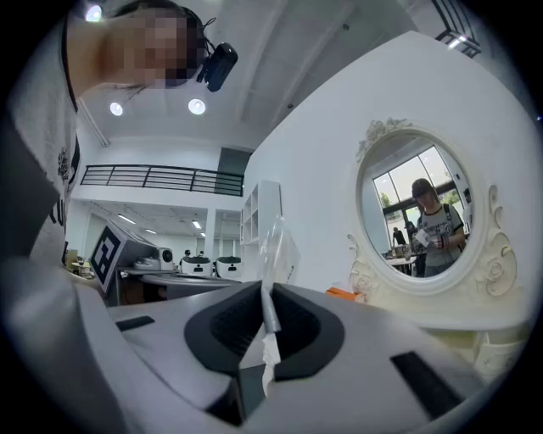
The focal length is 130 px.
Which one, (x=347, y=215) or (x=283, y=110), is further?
(x=283, y=110)

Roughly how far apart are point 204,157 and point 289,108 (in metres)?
3.10

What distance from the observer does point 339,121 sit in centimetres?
63.3

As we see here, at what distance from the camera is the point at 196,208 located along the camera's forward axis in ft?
9.93

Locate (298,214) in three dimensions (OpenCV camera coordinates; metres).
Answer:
(0.206, -0.009, 1.003)

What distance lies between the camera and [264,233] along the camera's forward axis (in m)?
1.15

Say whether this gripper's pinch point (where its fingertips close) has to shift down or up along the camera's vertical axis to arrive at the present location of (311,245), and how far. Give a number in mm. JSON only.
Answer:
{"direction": "down", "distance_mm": 150}

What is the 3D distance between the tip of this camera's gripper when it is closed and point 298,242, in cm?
90.4

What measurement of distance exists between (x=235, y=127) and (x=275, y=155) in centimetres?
311.5

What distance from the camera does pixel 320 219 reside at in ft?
2.54

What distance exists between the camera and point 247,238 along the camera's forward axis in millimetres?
1669

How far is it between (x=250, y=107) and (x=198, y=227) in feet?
14.15

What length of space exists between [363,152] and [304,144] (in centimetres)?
61.7

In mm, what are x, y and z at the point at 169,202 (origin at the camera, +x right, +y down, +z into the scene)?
(-2662, -335, 2769)

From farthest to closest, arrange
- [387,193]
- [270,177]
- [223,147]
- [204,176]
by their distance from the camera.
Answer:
[223,147], [204,176], [270,177], [387,193]

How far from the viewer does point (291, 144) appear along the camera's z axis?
1.21 m

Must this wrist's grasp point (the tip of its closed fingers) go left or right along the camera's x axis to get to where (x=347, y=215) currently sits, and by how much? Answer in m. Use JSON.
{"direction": "right", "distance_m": 0.386}

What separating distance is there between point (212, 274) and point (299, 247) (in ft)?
7.24

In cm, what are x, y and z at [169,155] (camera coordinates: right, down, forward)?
(-323.1, -187.0, 314.7)

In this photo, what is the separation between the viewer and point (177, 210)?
3084 millimetres

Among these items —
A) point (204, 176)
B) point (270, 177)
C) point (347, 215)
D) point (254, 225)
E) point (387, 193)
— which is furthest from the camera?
point (204, 176)

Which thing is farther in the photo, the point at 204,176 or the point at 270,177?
the point at 204,176

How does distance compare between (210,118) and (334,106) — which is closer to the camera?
(334,106)

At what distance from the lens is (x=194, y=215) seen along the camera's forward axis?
3469 millimetres

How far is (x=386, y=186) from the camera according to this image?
1.435ft

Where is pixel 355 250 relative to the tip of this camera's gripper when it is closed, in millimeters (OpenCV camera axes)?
(396, 112, 416)

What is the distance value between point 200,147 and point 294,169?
400.8cm
